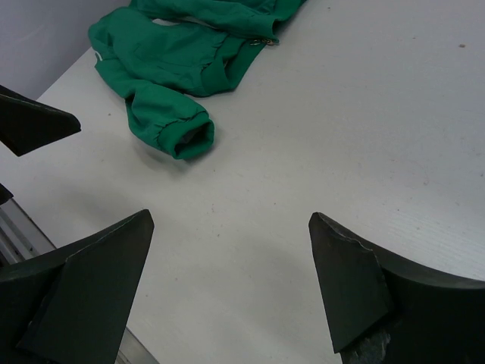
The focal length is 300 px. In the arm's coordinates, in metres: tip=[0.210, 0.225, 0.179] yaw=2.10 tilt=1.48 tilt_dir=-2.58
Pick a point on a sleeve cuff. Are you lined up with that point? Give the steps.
Sleeve cuff: at (185, 139)
Spot straight below the gripper: (292, 295)
Gap right in the picture ≈ -0.119 m
Gap up in the picture ≈ 0.199 m
Picture right, in the arm's axes = (cos(yaw), sin(yaw)) = (cos(2.10), sin(2.10)) = (-0.505, 0.863)
Picture up, in the arm's axes = (-sin(yaw), cos(yaw)) = (-0.863, -0.505)
Move = gap right × picture right + gap up × picture up = -0.119 × (-0.505, 0.863) + 0.199 × (-0.863, -0.505) = (-0.112, -0.203) m
New position = tip + move = (0.210, 0.225) + (-0.112, -0.203) = (0.098, 0.022) m
Distance to move = √((-0.112)² + (-0.203)²) = 0.232 m
Lined up (within 0.02 m)? 0.232 ≥ 0.02, so no
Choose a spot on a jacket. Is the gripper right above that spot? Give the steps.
Jacket: at (182, 53)
Spot straight below the gripper: (292, 295)
Gap right in the picture ≈ -0.148 m
Gap up in the picture ≈ 0.397 m
Picture right, in the arm's axes = (cos(yaw), sin(yaw)) = (cos(2.10), sin(2.10)) = (-0.505, 0.863)
Picture up, in the arm's axes = (-sin(yaw), cos(yaw)) = (-0.863, -0.505)
Move = gap right × picture right + gap up × picture up = -0.148 × (-0.505, 0.863) + 0.397 × (-0.863, -0.505) = (-0.268, -0.328) m
New position = tip + move = (0.210, 0.225) + (-0.268, -0.328) = (-0.058, -0.103) m
Distance to move = √((-0.268)² + (-0.328)²) = 0.424 m
Lined up (within 0.02 m)? 0.424 ≥ 0.02, so no
